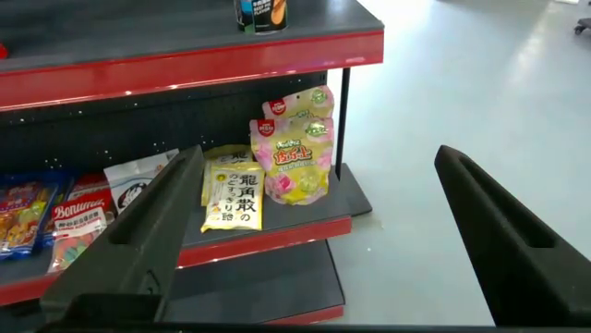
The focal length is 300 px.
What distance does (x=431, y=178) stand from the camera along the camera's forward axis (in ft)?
4.838

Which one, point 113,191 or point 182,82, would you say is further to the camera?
point 113,191

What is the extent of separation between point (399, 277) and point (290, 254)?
41.7cm

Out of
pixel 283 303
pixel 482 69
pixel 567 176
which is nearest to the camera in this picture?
pixel 283 303

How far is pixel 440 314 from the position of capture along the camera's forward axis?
1.053 meters

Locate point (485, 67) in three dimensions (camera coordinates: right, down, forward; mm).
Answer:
(1290, -680, 2111)

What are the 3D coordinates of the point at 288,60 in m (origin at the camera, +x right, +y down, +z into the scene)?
(-0.011, -0.128, 0.373)

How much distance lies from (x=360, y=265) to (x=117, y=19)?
3.455ft

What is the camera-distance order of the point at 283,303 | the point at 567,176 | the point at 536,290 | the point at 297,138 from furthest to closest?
the point at 567,176 → the point at 283,303 → the point at 297,138 → the point at 536,290

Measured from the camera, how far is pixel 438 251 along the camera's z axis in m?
1.211

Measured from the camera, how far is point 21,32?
0.414m

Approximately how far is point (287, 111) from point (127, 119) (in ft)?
1.270

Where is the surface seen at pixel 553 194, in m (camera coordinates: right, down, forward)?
(1.202, 0.135, 1.449)

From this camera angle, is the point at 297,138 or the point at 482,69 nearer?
the point at 297,138

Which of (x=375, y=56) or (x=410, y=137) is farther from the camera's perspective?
(x=410, y=137)

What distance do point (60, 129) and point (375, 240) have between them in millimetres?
1081

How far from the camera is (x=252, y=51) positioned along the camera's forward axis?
0.359 meters

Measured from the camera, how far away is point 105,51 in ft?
1.149

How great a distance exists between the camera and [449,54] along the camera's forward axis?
2.198 meters

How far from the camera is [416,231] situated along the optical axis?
4.160 feet

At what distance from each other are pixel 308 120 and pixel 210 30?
0.922ft

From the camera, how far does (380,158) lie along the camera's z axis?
1.556 m

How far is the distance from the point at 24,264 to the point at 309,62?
700 millimetres
